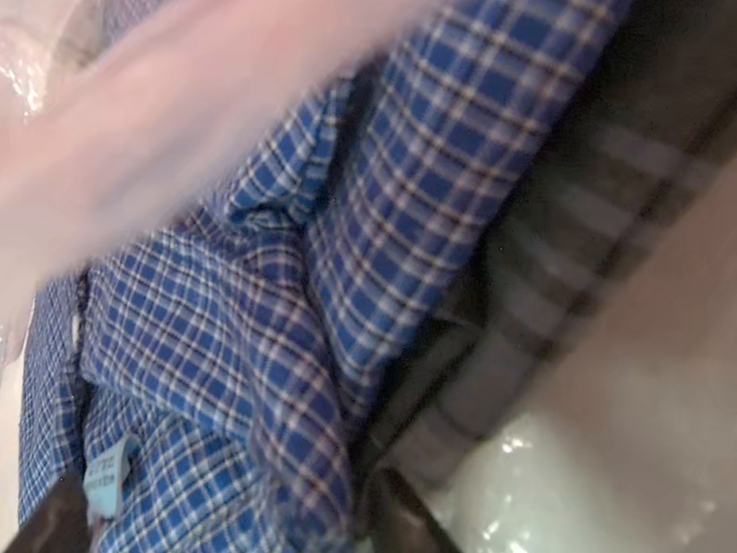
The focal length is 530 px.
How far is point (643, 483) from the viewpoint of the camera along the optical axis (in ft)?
0.359

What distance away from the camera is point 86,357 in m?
0.180

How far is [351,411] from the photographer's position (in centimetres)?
12.0

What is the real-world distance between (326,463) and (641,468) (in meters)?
0.053

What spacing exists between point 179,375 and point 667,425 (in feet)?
0.347

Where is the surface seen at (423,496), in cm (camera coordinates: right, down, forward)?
(0.9, 4.1, 12.3)

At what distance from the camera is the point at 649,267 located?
10.7 cm

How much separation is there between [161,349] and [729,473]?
12.2 cm

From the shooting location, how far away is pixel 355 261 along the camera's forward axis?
114 mm

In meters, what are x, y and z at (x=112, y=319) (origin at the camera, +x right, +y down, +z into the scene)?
(-0.086, 0.014, 0.168)

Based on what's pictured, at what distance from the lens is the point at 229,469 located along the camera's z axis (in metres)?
0.135

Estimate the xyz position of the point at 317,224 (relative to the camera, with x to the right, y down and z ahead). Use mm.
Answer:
(-13, -12, 126)

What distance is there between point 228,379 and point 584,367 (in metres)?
0.076

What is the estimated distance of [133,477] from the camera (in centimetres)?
15.7

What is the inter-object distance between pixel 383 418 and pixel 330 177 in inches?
1.95

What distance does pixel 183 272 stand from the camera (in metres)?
0.150

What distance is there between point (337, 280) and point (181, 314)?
0.057 m

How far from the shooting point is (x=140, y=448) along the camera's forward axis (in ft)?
0.520
